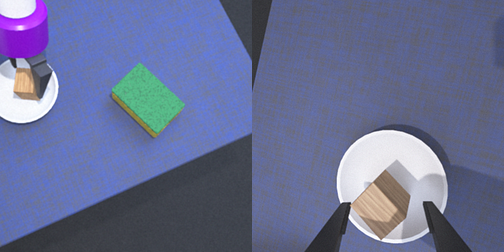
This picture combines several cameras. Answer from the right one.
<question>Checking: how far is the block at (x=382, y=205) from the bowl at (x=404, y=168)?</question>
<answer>Close to 4.9 centimetres.</answer>
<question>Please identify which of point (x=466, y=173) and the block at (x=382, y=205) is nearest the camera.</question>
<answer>Pretty sure it's the block at (x=382, y=205).</answer>
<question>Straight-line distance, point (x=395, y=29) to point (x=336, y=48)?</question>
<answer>Best guess: 6.7 centimetres.</answer>
